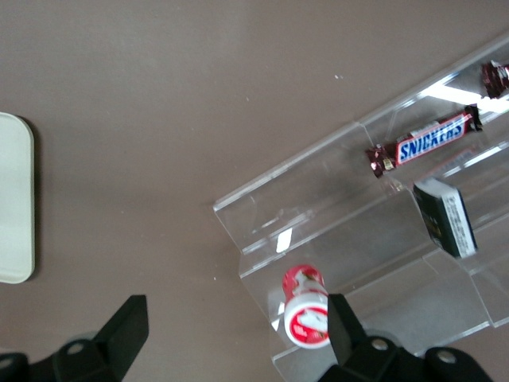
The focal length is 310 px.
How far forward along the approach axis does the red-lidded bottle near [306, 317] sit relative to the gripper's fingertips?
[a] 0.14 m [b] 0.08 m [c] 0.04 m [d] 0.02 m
a
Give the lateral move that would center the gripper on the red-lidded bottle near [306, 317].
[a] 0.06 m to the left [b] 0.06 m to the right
b
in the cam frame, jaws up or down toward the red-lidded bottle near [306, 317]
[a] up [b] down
b
